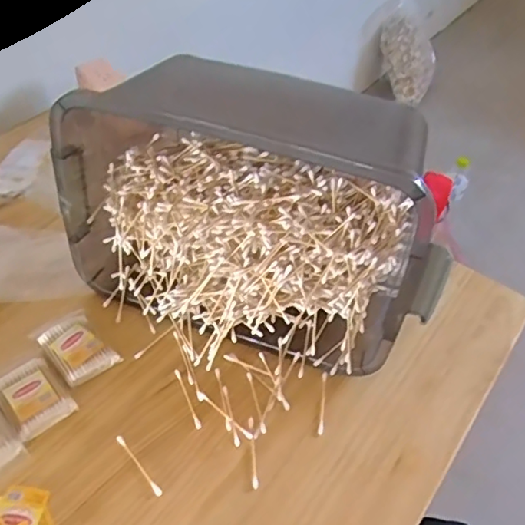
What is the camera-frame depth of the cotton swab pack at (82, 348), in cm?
59.8
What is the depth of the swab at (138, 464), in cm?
52.1
